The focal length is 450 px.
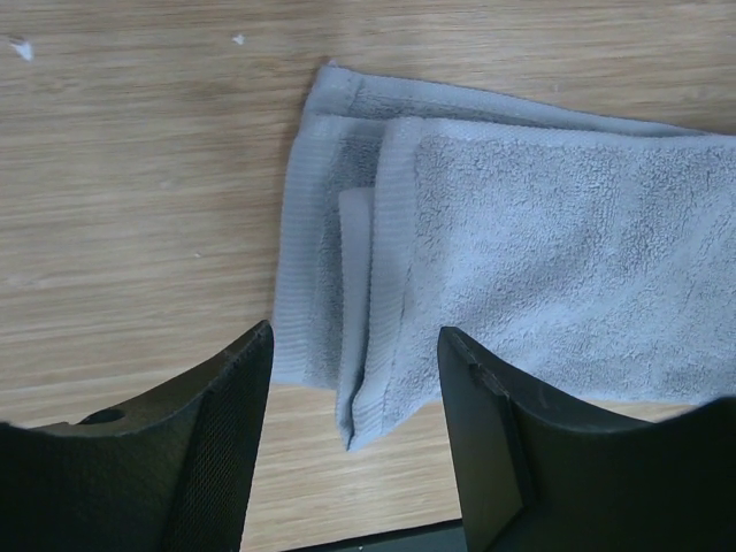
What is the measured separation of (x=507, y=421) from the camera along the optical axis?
8.2 cm

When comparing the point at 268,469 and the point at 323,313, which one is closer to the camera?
the point at 323,313

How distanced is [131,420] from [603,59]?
7.55 inches

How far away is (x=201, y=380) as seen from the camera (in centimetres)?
9.7

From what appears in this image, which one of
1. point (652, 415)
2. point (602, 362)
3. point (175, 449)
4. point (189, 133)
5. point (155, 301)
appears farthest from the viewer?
point (652, 415)

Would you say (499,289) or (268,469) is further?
(268,469)

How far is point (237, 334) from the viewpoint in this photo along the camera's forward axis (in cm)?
19.6

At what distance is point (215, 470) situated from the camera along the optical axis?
0.295ft

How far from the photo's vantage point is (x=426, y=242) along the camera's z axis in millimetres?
175

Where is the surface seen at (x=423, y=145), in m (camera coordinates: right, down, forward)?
(0.020, -0.048, 0.161)

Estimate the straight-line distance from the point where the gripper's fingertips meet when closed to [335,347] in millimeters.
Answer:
46

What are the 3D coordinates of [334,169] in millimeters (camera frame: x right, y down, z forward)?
(-13, -40, 166)

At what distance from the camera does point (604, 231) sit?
7.41 inches

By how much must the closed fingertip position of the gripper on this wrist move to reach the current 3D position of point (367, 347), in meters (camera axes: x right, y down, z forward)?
(0.003, 0.010, 0.036)

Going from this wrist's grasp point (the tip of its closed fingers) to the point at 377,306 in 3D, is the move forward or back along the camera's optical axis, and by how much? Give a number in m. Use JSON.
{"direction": "forward", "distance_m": 0.028}

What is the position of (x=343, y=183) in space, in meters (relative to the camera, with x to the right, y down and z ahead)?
(-0.010, -0.035, 0.168)

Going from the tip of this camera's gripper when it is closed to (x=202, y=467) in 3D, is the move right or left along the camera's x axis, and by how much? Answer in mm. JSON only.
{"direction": "left", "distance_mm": 27}

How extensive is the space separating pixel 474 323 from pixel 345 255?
65mm

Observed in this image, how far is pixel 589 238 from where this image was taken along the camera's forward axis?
0.19 m

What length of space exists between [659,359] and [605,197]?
0.312 ft

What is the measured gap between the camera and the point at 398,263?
0.17 metres

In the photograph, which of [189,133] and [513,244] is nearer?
[189,133]

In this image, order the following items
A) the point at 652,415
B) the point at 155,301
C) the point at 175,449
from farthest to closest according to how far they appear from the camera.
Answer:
the point at 652,415, the point at 155,301, the point at 175,449

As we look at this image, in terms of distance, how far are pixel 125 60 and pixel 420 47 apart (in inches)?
3.88

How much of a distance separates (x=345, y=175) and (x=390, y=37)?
49 millimetres

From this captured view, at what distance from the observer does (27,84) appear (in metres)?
0.14

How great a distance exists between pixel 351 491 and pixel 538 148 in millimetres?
201
